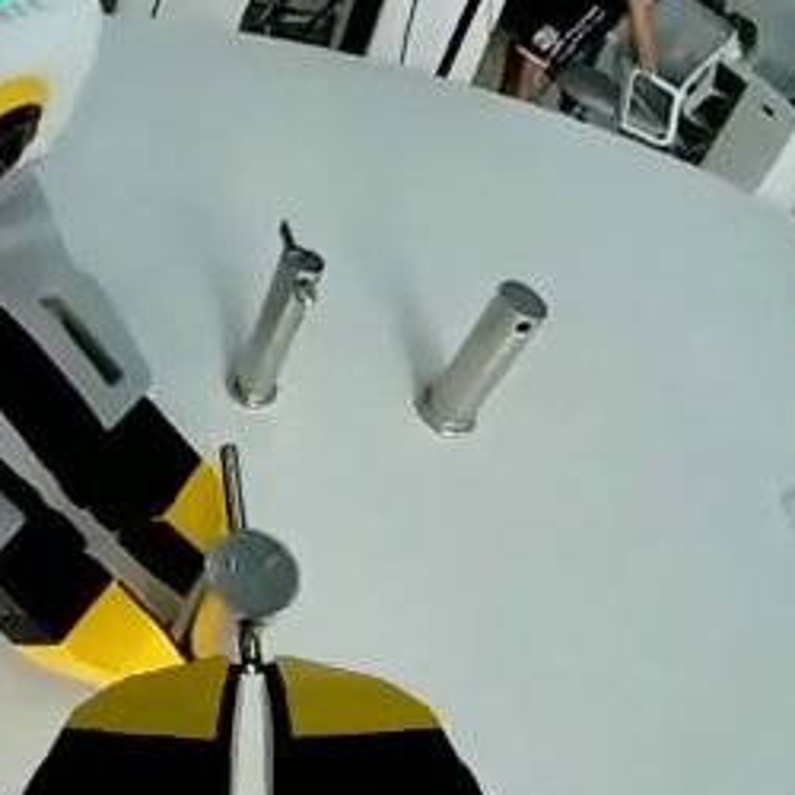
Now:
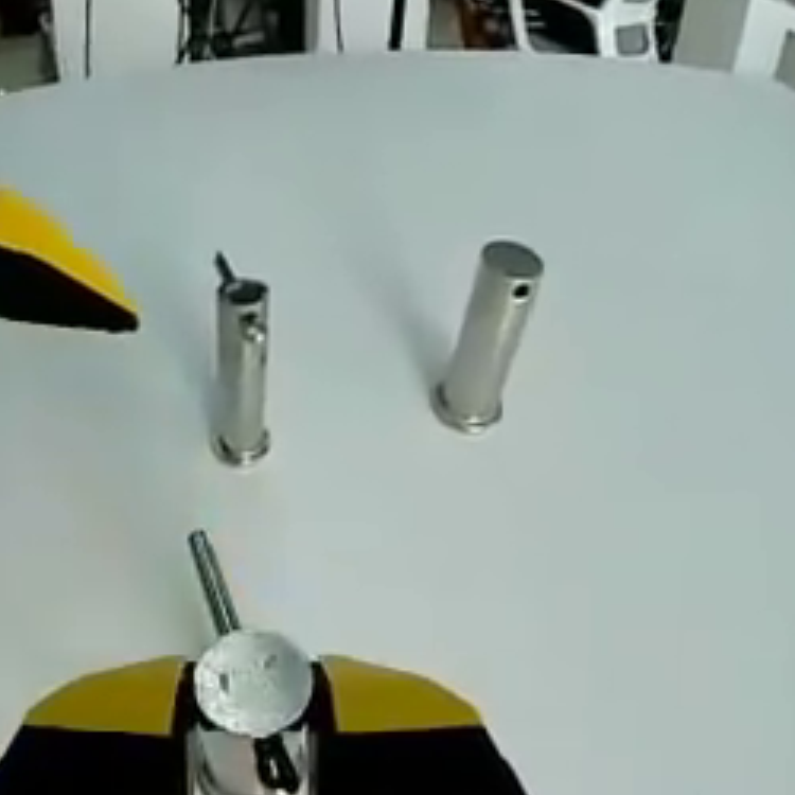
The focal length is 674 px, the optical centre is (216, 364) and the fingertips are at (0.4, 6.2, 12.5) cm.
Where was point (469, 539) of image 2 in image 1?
[424, 522]
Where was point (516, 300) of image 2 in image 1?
[516, 334]
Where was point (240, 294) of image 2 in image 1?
[301, 261]
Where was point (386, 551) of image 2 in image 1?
[355, 512]
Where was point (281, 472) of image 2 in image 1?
[281, 420]
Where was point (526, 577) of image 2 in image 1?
[464, 568]
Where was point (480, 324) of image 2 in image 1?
[479, 345]
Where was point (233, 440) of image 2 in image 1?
[248, 381]
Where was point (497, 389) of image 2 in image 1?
[476, 405]
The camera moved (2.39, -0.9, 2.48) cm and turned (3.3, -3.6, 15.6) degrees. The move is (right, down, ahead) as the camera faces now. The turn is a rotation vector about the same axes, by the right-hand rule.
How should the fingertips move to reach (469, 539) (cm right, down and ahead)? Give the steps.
In image 1: (424, 522)
Lens distortion: significant, but it mostly cancels in the depth
With the camera's turn undone = (424, 522) rotated by (-3.3, 3.6, -15.6) degrees = (516, 497)
Shift in x = 516 - 469 = 47 px
Pixels from centre = 516 - 216 = 300 px
Depth = (focal length × move right - pixels from centre × move ahead) / shift = (674 × 2.39 - 300 × 2.48) / 47 = (1610.86 - 744) / 47 = 866.86 / 47 = 18.4 cm
Right of the camera ≈ 7.4 cm
Down from the camera ≈ 5.1 cm
Offset = (right, down, depth) - fingertips = (7.4, 5.1, 18.4) - (0.4, 6.2, 12.5) = (7.0, -1.1, 5.9) cm
Between the fingers? no
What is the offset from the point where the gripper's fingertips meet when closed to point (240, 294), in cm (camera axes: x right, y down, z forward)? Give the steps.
In image 1: (301, 261)
Lens distortion: small
With the camera's turn undone = (301, 261) rotated by (-3.3, 3.6, -15.6) degrees = (317, 275)
Shift in x = 317 - 240 = 77 px
Pixels from centre = 317 - 216 = 101 px
Depth = (focal length × move right - pixels from centre × move ahead) / shift = (674 × 2.39 - 101 × 2.48) / 77 = (1610.86 - 250.48) / 77 = 1360.38 / 77 = 17.7 cm
Right of the camera = (x - centre x) × depth / focal length = (240 - 216) × 17.7 / 674 = 0.6 cm
Down from the camera = (y - centre y) × depth / focal length = (294 - 364) × 17.7 / 674 = -1.8 cm
Offset = (right, down, depth) - fingertips = (0.6, -1.8, 17.7) - (0.4, 6.2, 12.5) = (0.2, -8.0, 5.2) cm
Between the fingers? no
